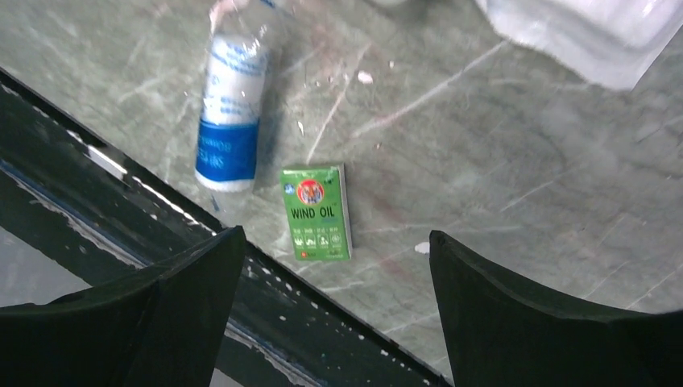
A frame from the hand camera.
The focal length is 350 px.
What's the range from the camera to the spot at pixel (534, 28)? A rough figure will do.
6 in.
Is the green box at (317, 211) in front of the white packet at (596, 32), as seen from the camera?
Nope.
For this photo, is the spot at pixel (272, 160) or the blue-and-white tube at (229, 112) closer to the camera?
The blue-and-white tube at (229, 112).
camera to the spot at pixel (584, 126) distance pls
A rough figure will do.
7 in.
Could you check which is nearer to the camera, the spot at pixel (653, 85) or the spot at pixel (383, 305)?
The spot at pixel (653, 85).
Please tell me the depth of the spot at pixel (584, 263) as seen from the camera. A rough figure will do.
8 in.
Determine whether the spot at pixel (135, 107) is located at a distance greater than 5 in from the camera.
Yep.
